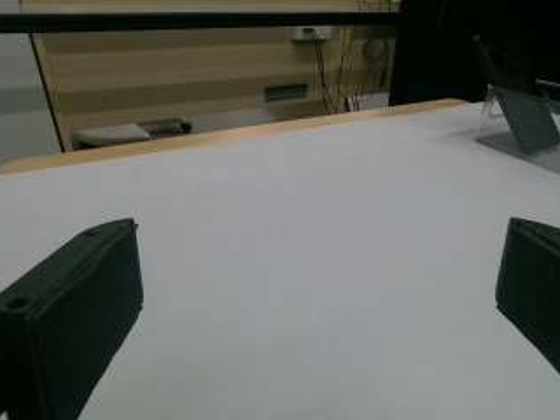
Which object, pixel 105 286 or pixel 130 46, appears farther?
pixel 130 46

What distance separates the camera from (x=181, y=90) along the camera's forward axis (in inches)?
57.43

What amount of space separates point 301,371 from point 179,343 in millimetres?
70

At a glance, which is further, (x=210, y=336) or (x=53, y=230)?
(x=53, y=230)

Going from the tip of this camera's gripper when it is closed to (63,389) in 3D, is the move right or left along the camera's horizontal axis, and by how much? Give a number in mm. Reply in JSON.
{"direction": "left", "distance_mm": 45}

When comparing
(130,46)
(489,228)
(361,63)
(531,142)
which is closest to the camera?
(489,228)

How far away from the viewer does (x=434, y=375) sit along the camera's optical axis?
20.0 cm

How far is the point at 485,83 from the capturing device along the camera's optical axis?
1.524m

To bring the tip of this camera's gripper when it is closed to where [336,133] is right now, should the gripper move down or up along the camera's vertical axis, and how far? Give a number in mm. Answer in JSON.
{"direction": "up", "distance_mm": 111}

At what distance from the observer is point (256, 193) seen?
36.8 centimetres

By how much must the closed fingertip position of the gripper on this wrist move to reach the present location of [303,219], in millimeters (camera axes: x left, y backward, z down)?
(-12, -215, 1)

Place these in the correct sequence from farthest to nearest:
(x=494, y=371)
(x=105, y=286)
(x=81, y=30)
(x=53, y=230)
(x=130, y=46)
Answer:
(x=130, y=46), (x=81, y=30), (x=53, y=230), (x=494, y=371), (x=105, y=286)

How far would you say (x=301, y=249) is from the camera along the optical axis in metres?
0.292

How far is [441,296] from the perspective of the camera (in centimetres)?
25.1

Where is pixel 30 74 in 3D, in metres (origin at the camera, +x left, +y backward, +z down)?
(0.792, -1.191, -0.430)

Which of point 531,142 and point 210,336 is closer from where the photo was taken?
point 210,336

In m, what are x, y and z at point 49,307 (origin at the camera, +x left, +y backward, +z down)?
(0.036, -0.059, 0.015)

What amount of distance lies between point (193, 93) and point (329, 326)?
1416mm

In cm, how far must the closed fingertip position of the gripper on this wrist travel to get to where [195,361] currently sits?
12.7

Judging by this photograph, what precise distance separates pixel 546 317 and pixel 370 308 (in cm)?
16.3

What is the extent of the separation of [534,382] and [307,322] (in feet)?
0.403

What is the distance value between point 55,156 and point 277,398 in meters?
0.438

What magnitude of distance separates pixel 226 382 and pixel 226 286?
7.2 cm

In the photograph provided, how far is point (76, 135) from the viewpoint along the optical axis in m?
1.372

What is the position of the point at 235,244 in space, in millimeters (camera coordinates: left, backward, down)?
(35, -296, 27)

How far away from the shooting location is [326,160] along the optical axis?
0.441 metres

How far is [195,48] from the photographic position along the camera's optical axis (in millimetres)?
1398
